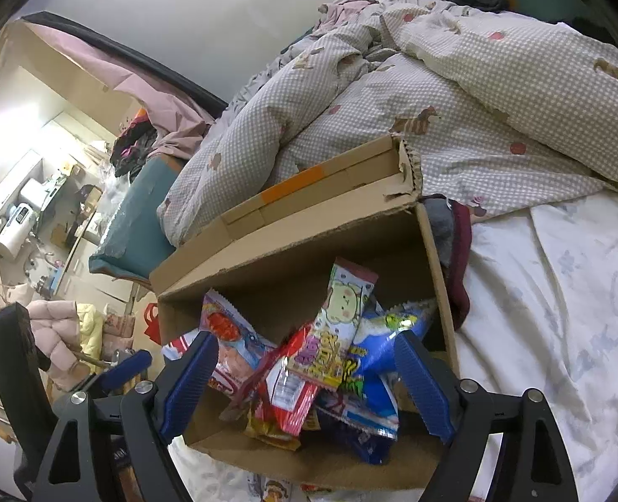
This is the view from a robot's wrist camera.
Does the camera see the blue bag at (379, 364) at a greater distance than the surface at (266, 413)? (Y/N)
N
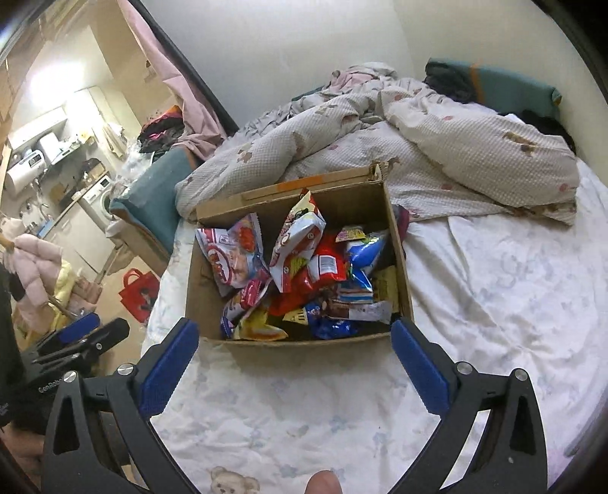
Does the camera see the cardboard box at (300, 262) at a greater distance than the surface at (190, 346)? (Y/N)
Y
